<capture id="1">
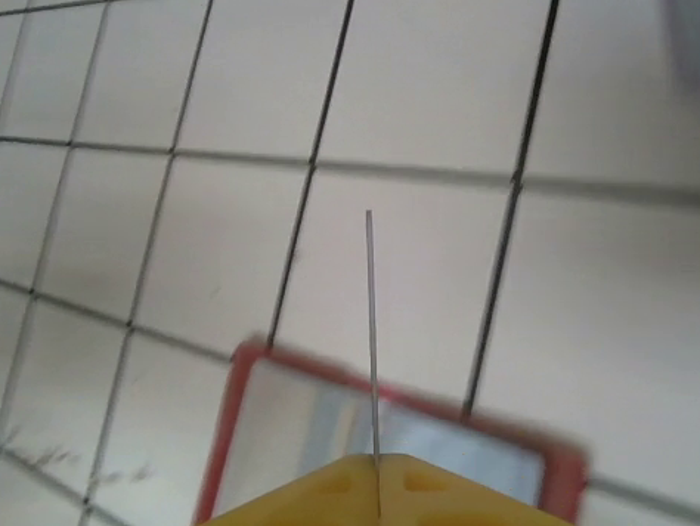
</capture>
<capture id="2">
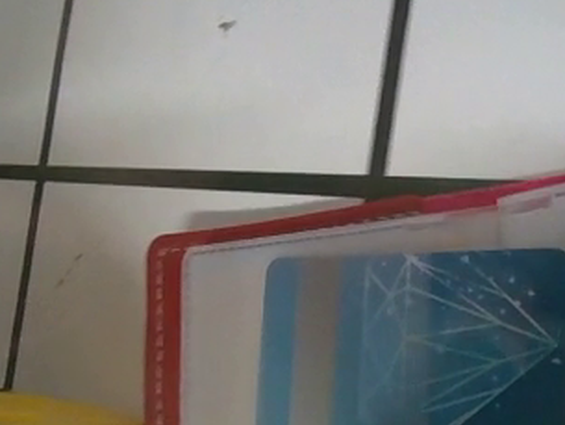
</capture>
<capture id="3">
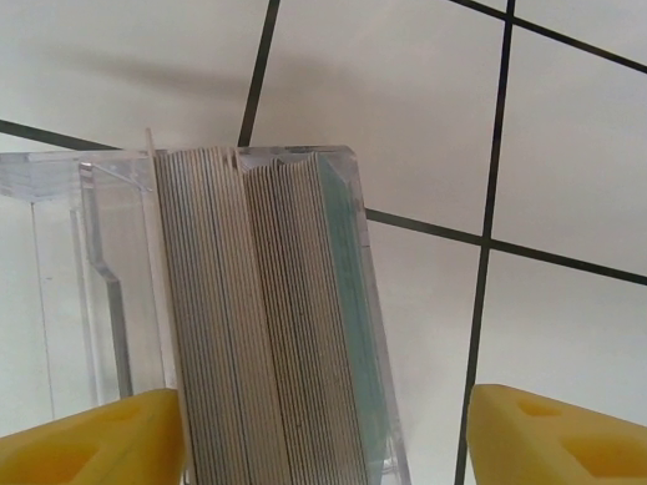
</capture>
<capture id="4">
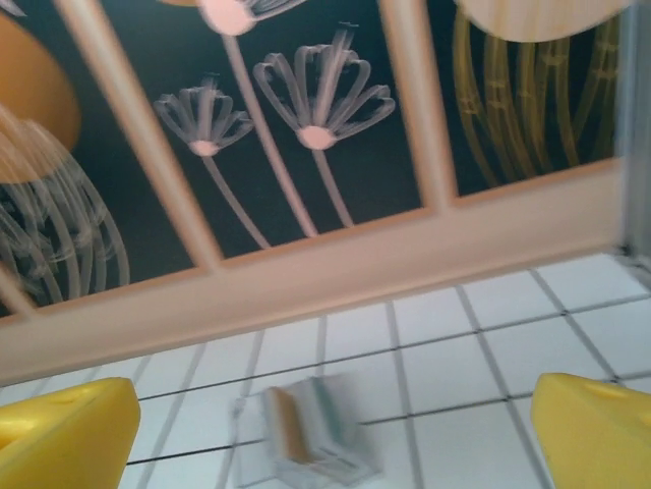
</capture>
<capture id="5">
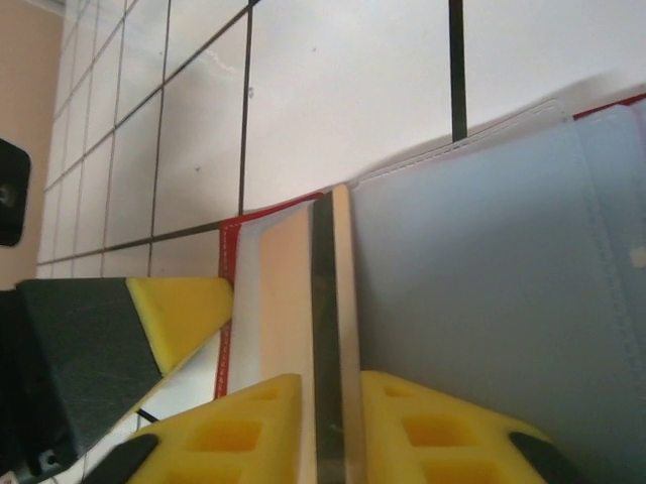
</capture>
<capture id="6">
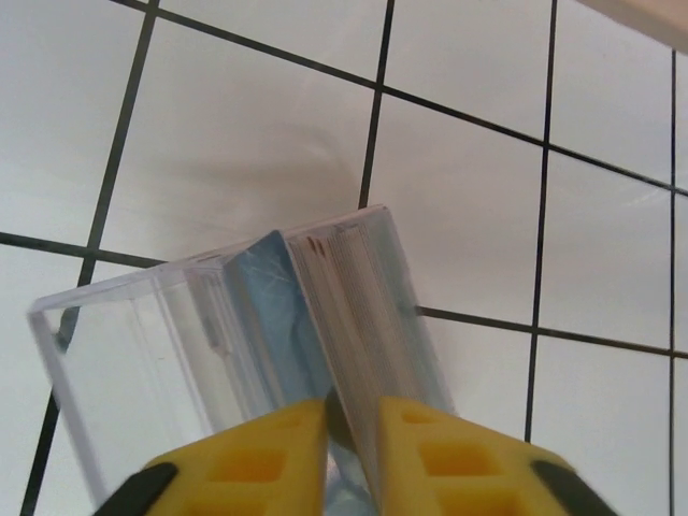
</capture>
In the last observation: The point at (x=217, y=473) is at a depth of 6 cm.
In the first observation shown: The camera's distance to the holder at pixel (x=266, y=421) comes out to 26 cm.
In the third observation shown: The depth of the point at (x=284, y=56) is 18 cm.
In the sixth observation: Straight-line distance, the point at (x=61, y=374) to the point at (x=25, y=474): 3 cm.
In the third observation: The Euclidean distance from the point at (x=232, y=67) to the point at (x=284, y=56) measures 2 cm.
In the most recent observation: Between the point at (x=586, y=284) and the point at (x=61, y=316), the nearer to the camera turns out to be the point at (x=61, y=316).
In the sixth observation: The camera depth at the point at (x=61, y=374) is 14 cm.
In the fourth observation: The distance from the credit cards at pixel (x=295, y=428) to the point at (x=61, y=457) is 33 cm.
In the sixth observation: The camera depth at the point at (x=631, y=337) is 23 cm.
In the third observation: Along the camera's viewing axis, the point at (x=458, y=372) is 18 cm out.
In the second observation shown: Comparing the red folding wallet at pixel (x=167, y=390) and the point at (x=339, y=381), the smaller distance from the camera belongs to the point at (x=339, y=381).
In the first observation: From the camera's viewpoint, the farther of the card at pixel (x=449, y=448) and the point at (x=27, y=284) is the point at (x=27, y=284).
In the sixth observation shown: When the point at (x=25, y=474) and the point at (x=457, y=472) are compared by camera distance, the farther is the point at (x=25, y=474).
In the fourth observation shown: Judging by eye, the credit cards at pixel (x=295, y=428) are 37 cm from the camera.
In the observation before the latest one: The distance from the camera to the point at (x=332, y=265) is 11 cm.
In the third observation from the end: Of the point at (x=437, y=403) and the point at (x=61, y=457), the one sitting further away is the point at (x=437, y=403).
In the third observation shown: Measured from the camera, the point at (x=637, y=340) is 21 cm away.
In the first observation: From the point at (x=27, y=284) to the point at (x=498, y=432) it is 32 cm.
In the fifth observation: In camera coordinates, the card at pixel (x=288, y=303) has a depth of 13 cm.
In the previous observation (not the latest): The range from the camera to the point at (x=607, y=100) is 8 cm.
